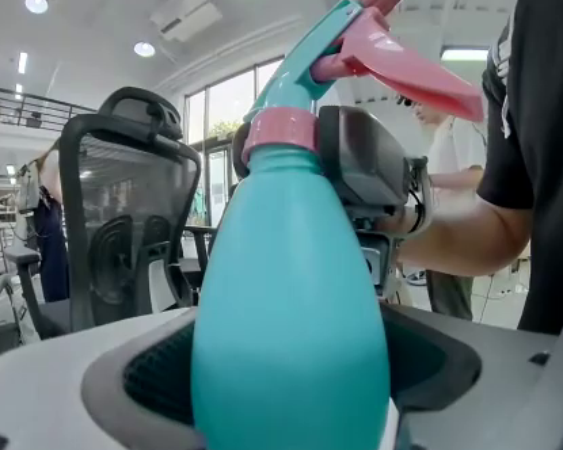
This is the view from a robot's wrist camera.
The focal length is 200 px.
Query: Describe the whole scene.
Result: A bottle with a pink trigger sprayer fills the middle of a wide-angle view, close to the camera. Behind it are a black mesh office chair, large windows and a few people in a bright room with ceiling lights. A person in a dark short-sleeved top stands at the right with an arm reaching toward the middle.
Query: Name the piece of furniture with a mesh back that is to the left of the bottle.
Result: A black office chair
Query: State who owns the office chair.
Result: The photo can't show who owns the chair.
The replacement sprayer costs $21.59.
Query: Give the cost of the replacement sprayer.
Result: $21.59
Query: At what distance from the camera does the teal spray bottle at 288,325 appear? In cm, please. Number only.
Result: 6.7
